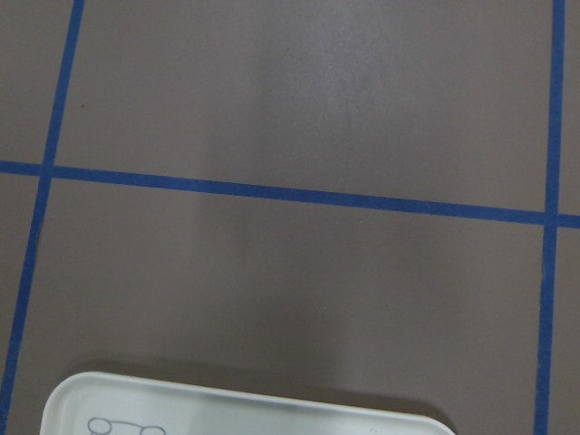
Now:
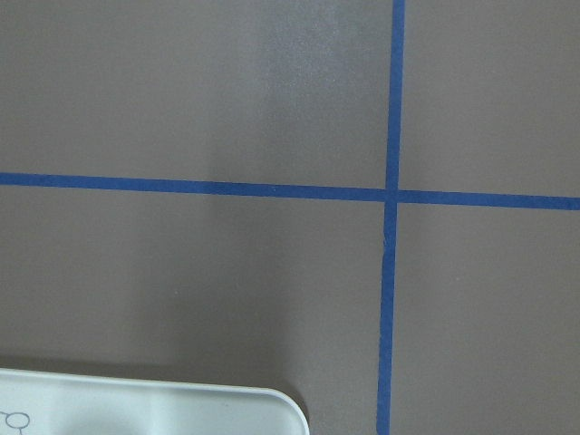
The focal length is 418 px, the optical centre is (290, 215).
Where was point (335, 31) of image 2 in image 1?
[494, 51]
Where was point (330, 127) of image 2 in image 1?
[487, 147]
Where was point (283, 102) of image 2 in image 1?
[439, 119]
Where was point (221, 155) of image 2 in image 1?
[374, 169]
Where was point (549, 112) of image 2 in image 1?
out of view
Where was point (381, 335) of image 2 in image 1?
[538, 365]
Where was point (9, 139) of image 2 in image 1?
[156, 141]
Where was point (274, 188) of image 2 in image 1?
[428, 205]
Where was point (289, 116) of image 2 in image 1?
[445, 133]
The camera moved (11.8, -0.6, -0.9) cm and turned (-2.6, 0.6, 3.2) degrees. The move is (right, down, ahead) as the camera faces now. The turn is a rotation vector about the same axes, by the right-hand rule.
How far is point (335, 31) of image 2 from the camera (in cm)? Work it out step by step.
Same point in image 1: (494, 51)
Lens distortion: small
With the camera's turn undone = (494, 51) rotated by (2.6, -0.6, -3.2) degrees = (482, 18)
Disparity in x = 482 - 335 = 147 px
Pixels from centre = 482 - 290 = 192 px
Depth = (focal length * move right - pixels from centre * move ahead) / disparity = (418 * 11.8 - 192 * (-0.9)) / 147 = (4932.4 - (-172.8)) / 147 = 5105.2 / 147 = 34.7 cm
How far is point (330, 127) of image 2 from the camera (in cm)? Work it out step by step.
Same point in image 1: (487, 147)
Lens distortion: small
With the camera's turn undone = (487, 147) rotated by (2.6, -0.6, -3.2) degrees = (479, 117)
Disparity in x = 479 - 330 = 149 px
Pixels from centre = 479 - 290 = 189 px
Depth = (focal length * move right - pixels from centre * move ahead) / disparity = (418 * 11.8 - 189 * (-0.9)) / 149 = (4932.4 - (-170.1)) / 149 = 5102.5 / 149 = 34.2 cm
